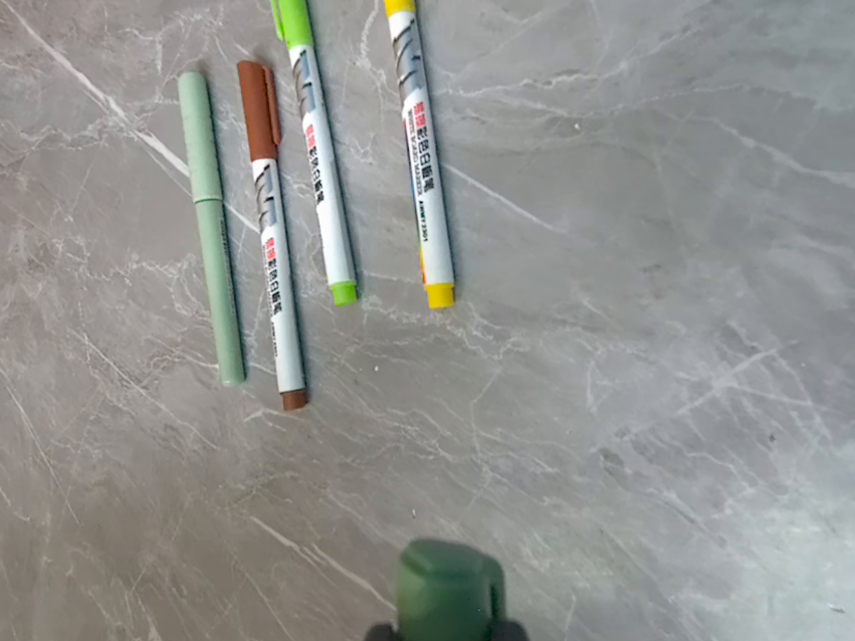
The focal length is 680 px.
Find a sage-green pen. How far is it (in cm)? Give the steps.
Location: (199, 121)
Endpoints: (191, 70), (232, 385)
Apparent span = sqrt((232 - 191)^2 + (385 - 70)^2) = 318 px
True span: about 13.9 cm
Distance = focal length * true span / apparent span = 680 * 13.9 / 318 = 29.7 cm
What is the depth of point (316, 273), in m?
0.285
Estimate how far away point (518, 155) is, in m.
0.227
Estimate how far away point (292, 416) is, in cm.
29.4
